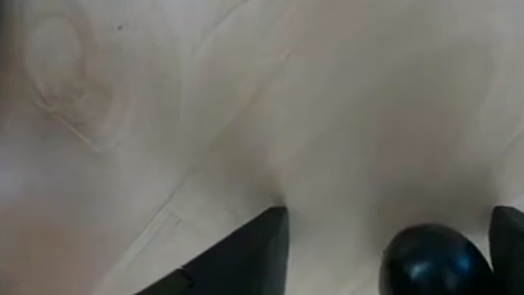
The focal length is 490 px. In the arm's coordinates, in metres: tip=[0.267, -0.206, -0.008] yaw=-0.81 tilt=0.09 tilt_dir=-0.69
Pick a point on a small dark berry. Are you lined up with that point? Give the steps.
Small dark berry: at (440, 286)
Going straight down, the gripper lands at: (376, 228)
Error right in the picture ≈ 0.009 m
Error up in the picture ≈ -0.002 m
Picture right, in the arm's axes = (cos(yaw), sin(yaw)) = (cos(-0.81), sin(-0.81)) = (0.689, -0.724)
Picture up, in the arm's axes = (-sin(yaw), cos(yaw)) = (0.724, 0.689)
Move = error right · picture right + error up · picture up = 0.009 · (0.689, -0.724) + (-0.002) · (0.724, 0.689) = (0.005, -0.008) m
Target = tip + move = (0.267, -0.206) + (0.005, -0.008) = (0.272, -0.214) m
Distance to move = √(0.005² + (-0.008)²) = 0.009 m
Lined up (within 0.02 m)? 0.009 < 0.02, so yes
